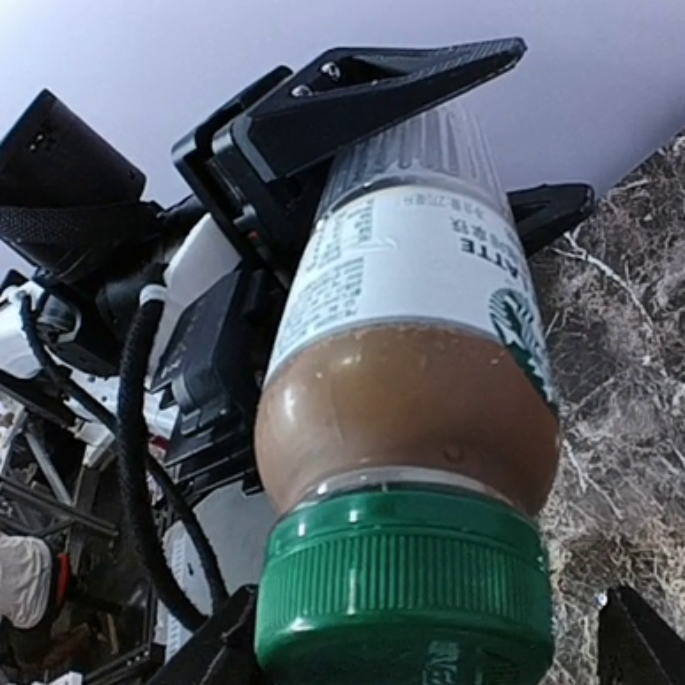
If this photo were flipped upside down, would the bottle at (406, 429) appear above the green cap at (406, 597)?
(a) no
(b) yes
(a) no
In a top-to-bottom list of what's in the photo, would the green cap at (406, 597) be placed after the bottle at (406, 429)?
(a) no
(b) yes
(b) yes
